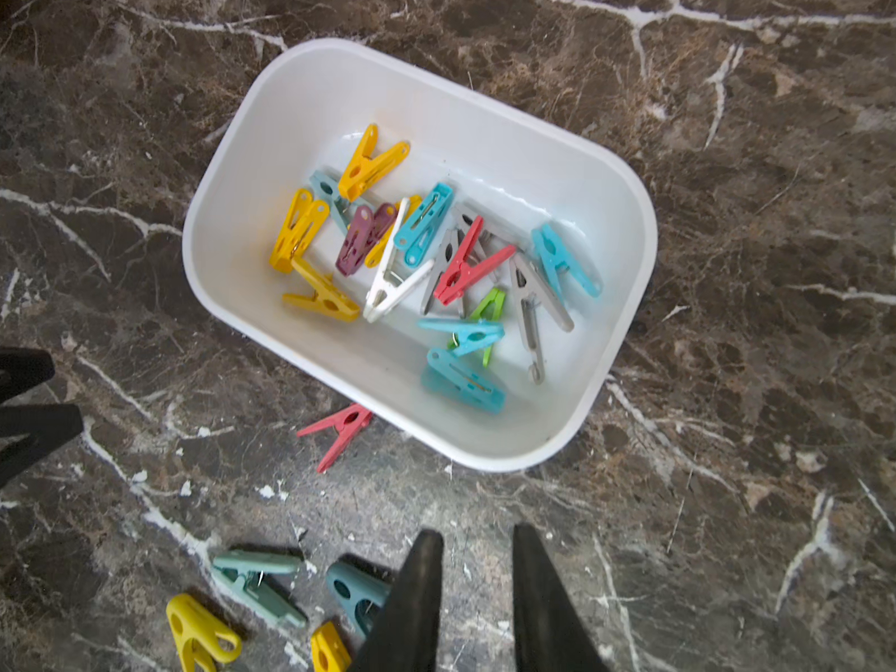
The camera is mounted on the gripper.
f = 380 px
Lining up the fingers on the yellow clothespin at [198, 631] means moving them seven inches to the left and seven inches down.
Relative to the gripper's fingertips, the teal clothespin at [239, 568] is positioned six inches to the left, six inches down and four inches forward.
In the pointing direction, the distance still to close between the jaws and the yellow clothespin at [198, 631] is three inches.
